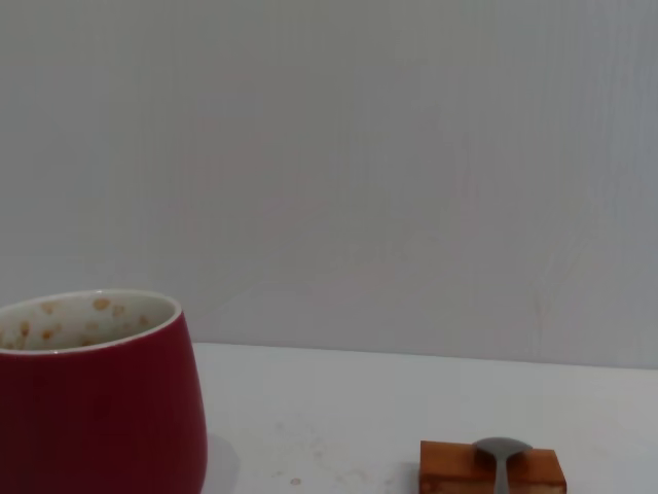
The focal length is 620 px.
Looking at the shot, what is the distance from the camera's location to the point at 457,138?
0.405 metres

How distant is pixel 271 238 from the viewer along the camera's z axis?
0.442 metres

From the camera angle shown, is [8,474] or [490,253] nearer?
[8,474]

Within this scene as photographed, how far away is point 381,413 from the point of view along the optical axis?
36.0 centimetres

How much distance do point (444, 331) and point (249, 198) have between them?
0.548 feet

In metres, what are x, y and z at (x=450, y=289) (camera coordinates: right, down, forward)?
(0.080, 0.029, 0.432)

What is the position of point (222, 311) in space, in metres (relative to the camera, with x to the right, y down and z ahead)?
(-0.085, 0.047, 0.464)

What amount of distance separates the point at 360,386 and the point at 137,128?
0.765 ft

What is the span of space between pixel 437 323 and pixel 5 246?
0.329m

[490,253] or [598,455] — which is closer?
[598,455]

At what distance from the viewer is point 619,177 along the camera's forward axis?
0.396m

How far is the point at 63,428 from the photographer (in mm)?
213

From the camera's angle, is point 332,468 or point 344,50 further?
point 344,50

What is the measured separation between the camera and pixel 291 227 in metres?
0.438

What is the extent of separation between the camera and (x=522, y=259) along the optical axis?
419 millimetres

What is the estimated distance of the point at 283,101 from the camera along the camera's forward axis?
16.32 inches

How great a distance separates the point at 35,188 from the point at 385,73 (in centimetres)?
26.7
